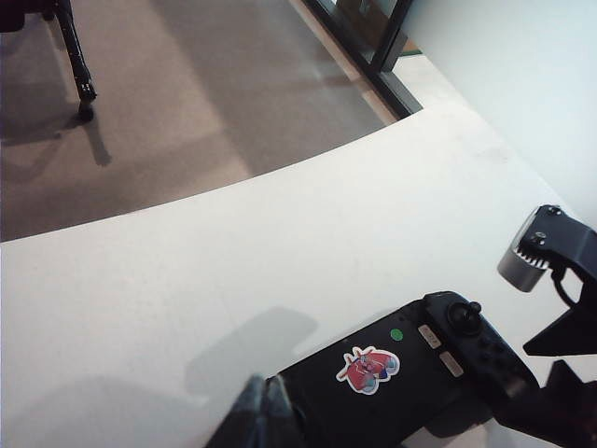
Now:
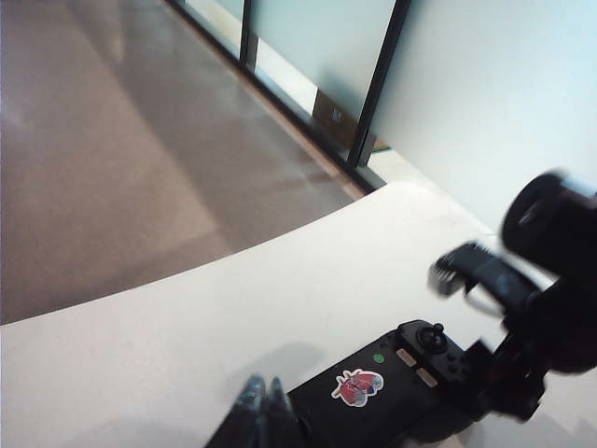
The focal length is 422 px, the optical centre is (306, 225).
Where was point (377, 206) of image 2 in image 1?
[410, 136]
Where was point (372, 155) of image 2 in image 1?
[399, 59]
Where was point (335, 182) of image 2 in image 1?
[354, 87]
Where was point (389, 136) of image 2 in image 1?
[421, 38]
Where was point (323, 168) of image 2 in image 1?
[342, 69]
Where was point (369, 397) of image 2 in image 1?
[381, 383]
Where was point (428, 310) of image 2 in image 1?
[457, 272]
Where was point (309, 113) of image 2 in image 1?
[332, 1]
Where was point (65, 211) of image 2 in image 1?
[58, 94]
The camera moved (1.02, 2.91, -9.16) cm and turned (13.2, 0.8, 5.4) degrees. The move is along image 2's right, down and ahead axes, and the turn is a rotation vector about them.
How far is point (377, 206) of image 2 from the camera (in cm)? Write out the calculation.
Same point in image 1: (410, 136)
Lens distortion: small
Corrected for the turn = (410, 136) rotated by (-13.2, -0.8, -5.4) degrees = (397, 226)
Parallax in x = 397 - 377 = 20 px
Pixels from centre = 397 - 306 = 91 px
Depth = (focal length × move right - pixels from centre × move ahead) / parallax = (422 × 1.02 - 91 × (-9.16)) / 20 = (430.44 - (-833.56)) / 20 = 1264 / 20 = 63.2 cm
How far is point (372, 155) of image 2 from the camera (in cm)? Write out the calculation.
Same point in image 1: (399, 59)
Lens distortion: small
Corrected for the turn = (399, 59) rotated by (-13.2, -0.8, -5.4) degrees = (377, 157)
Parallax in x = 377 - 372 = 5 px, too small to triangulate
Depth by eye ≈ 200.9 cm
